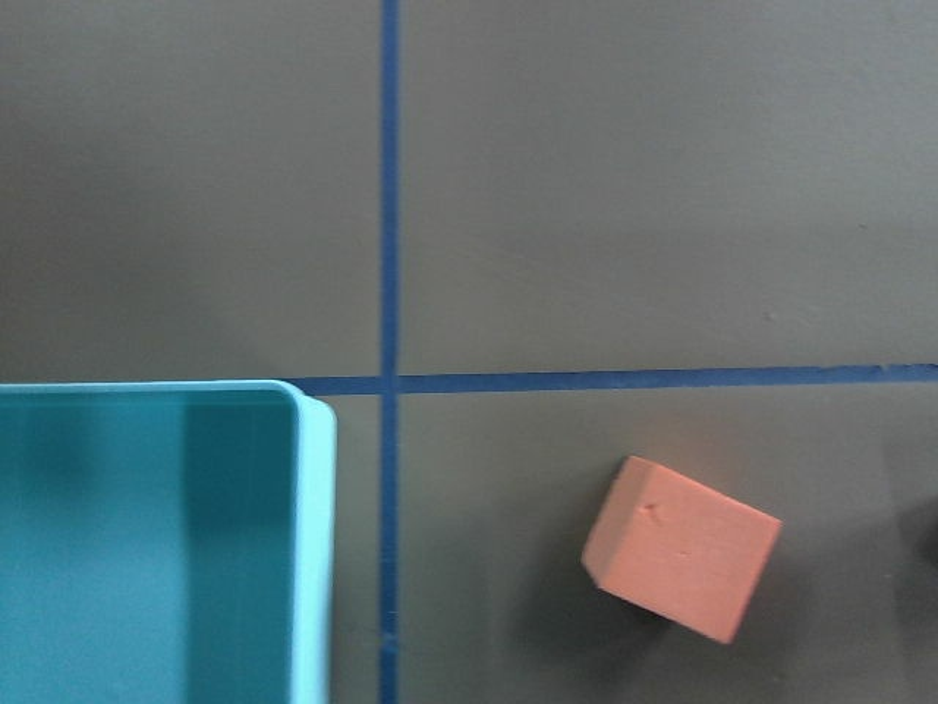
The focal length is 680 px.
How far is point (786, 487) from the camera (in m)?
0.37
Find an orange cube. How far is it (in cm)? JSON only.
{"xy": [676, 546], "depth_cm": 30.8}
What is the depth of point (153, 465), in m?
0.37
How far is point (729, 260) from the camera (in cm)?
37.5
